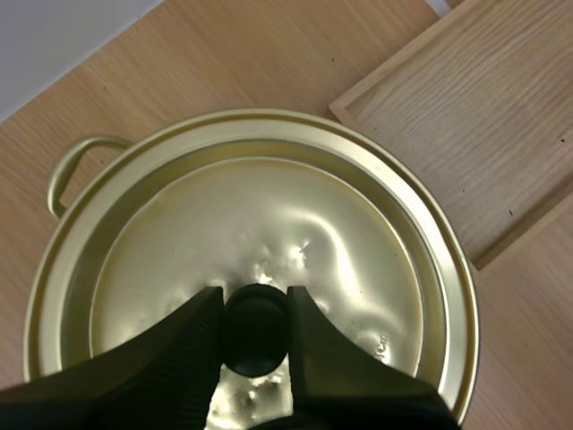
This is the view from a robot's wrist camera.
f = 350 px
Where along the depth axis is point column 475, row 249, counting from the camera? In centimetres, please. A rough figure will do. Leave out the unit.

25

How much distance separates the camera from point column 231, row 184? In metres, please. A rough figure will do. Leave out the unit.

0.15

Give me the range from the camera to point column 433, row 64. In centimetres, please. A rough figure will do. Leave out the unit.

26

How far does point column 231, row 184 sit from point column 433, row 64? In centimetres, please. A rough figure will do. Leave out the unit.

20

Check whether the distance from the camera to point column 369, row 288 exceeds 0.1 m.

Yep.

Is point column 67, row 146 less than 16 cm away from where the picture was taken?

Nope.

